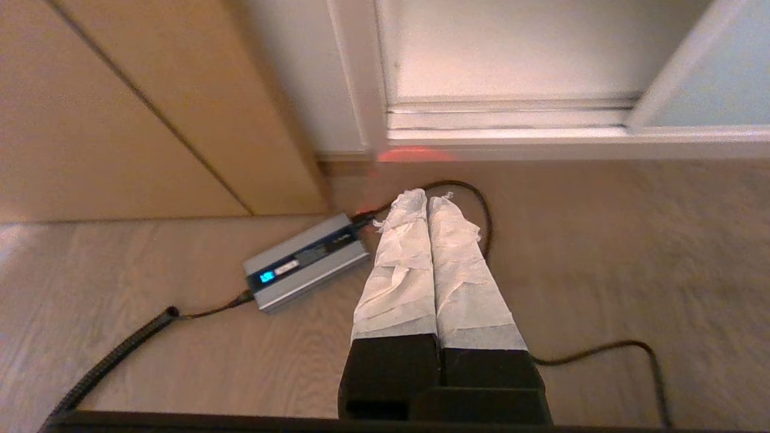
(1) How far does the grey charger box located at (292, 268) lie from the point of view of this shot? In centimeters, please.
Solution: The depth is 71.1 centimeters.
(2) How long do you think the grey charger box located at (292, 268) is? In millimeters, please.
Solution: About 212 millimeters.
